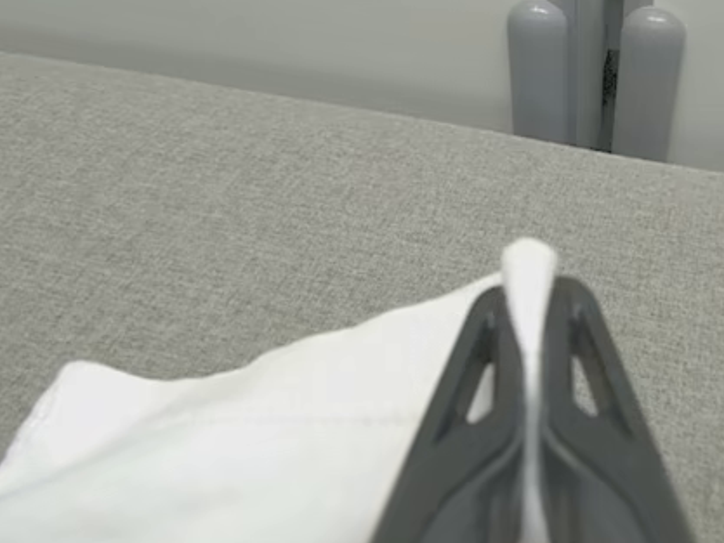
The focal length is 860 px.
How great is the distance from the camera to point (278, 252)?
252 millimetres

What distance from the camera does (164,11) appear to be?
2.046 ft

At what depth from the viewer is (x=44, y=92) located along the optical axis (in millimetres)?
326

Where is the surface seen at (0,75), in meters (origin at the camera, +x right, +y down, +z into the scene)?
(-0.133, -0.074, 0.339)

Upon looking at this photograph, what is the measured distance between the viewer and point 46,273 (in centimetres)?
26.0

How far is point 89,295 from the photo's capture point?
0.822ft

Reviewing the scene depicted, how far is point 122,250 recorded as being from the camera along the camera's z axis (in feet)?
0.859

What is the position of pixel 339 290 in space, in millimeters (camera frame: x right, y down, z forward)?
(-5, 5, 240)

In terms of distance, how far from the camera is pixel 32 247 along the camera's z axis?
0.879 ft

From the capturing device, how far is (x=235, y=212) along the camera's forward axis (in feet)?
0.874

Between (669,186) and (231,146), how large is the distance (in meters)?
0.143

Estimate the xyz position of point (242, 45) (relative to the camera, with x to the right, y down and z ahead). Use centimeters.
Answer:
(-8.5, -16.2, 62.4)

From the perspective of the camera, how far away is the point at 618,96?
53.4cm

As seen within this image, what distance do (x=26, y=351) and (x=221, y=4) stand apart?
41.1 centimetres
